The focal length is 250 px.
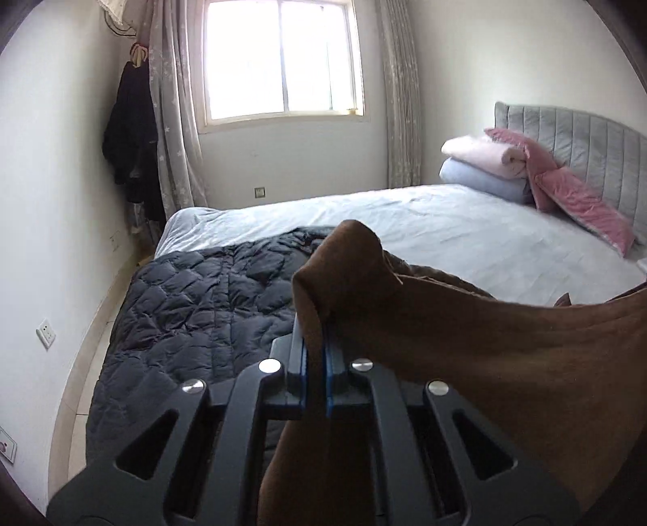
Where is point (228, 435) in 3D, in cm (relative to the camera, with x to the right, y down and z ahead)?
(-2.2, 4.6, 4.9)

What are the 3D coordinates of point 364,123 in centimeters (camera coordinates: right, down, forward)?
(44.2, -119.3, 196.0)

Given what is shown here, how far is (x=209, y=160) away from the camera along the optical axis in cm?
166.8

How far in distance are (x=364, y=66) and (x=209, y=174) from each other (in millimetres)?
1671

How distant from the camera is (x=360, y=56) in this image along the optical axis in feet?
5.52

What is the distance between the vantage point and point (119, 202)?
126.8 cm

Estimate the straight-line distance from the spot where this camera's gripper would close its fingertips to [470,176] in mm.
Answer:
1458

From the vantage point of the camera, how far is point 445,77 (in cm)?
156.9

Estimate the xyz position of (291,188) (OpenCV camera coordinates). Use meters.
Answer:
(-0.187, -0.561, 1.977)

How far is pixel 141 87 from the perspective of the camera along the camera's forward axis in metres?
1.01

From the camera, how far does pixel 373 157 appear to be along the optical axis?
6.886 feet

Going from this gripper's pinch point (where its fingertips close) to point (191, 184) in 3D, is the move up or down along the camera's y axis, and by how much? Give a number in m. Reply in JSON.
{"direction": "up", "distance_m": 0.520}

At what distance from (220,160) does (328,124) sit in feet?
3.06

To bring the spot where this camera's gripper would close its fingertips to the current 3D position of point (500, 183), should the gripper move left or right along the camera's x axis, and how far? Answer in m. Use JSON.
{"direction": "right", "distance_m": 0.978}

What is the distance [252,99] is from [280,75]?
1.083 ft

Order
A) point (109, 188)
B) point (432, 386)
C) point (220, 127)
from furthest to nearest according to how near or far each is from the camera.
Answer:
point (220, 127), point (109, 188), point (432, 386)

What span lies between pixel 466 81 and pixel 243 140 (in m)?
1.94

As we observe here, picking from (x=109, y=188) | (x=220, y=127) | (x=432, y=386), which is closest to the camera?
(x=432, y=386)

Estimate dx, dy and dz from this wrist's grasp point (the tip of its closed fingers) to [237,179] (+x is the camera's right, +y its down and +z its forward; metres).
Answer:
(-0.598, -0.637, 1.673)

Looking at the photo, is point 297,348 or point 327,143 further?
point 327,143

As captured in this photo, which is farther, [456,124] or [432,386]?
[456,124]

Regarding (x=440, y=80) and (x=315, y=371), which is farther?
(x=440, y=80)

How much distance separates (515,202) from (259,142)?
70.49 inches

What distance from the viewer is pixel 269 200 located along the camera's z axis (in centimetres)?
195.6

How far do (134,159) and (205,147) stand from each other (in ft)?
1.98

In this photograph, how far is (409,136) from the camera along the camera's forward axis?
199.2cm

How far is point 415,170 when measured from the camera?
2152 millimetres
